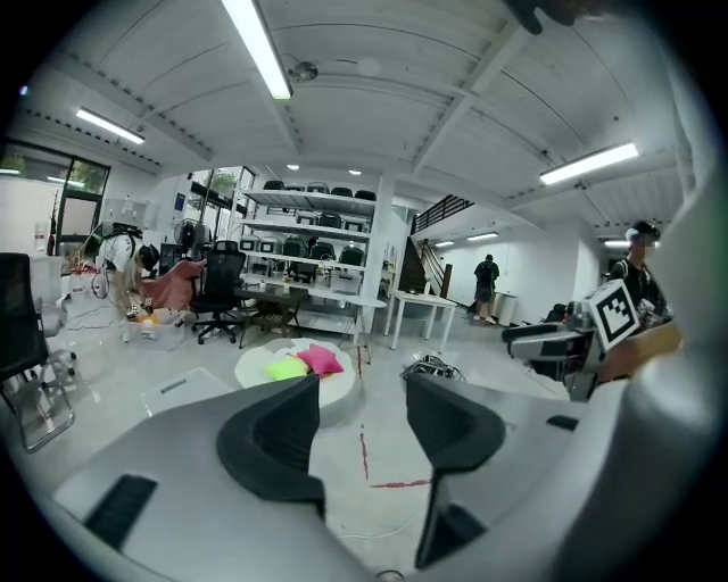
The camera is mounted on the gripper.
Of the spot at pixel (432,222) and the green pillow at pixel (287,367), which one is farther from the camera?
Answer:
The spot at pixel (432,222).
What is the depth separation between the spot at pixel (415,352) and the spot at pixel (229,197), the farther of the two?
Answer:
3.06 m.
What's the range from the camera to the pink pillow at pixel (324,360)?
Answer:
1.17 m.
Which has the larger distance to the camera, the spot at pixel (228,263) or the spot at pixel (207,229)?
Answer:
The spot at pixel (207,229).
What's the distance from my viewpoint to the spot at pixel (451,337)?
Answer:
3.06 m.
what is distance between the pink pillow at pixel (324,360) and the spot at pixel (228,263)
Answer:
1.84 m.
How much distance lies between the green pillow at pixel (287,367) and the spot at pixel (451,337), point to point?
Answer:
3.03 m.
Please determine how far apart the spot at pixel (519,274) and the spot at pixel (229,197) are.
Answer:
10.06 m.
